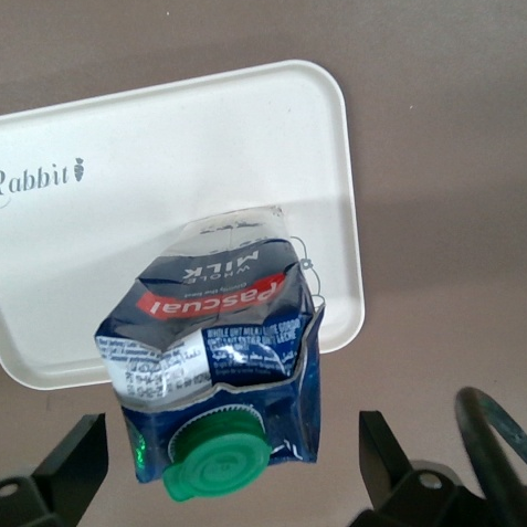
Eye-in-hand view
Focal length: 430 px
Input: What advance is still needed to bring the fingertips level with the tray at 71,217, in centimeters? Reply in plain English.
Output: Moving straight along its axis, the tool tip reaches the level of the tray at 71,217 after 16.5 centimeters.
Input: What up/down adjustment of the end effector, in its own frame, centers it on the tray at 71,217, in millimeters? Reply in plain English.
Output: The up/down offset of the tray at 71,217 from the tool axis, in the gripper frame, is 76 millimeters up.
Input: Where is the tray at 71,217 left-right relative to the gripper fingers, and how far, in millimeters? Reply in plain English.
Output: The horizontal offset in the image from the tool tip to the tray at 71,217 is 129 millimeters to the left.
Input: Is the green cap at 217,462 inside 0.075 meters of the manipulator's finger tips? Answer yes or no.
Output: yes
